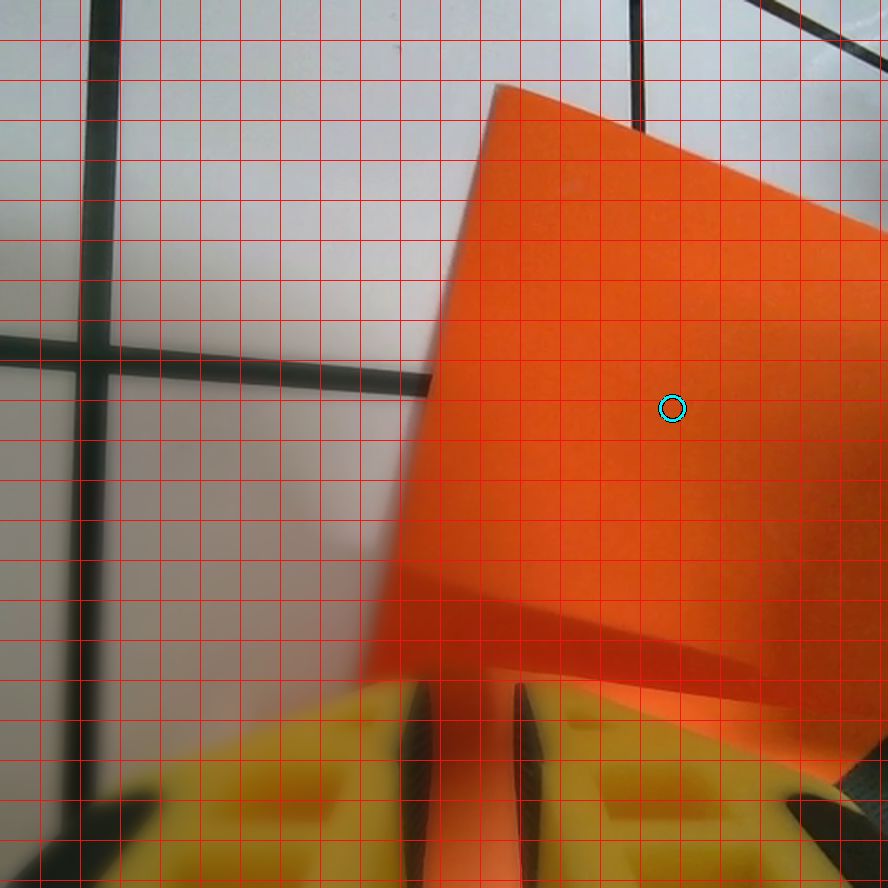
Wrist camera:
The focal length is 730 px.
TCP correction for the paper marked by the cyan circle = right 4.1 cm / up 1.4 cm
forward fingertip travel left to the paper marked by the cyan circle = 6.8 cm
